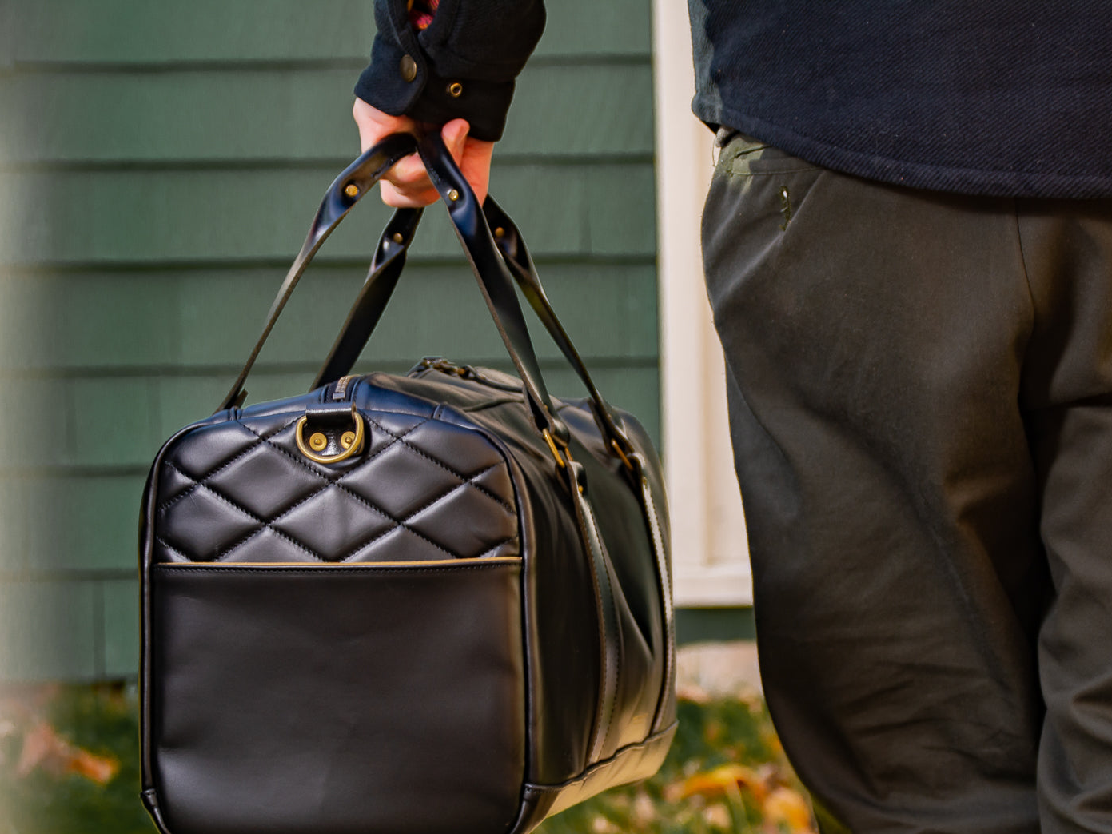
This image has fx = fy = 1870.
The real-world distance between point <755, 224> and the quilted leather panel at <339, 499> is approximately 0.34 meters.
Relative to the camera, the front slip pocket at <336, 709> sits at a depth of 1.24 meters.
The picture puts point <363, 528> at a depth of 1.24 meters.
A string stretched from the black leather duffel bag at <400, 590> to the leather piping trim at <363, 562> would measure 0.03 meters.
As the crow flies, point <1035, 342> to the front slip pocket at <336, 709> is 0.52 meters.
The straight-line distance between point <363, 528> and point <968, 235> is 0.44 meters.
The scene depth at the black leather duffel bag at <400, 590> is 1.24 meters.
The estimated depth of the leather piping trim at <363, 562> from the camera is 1.24 meters.
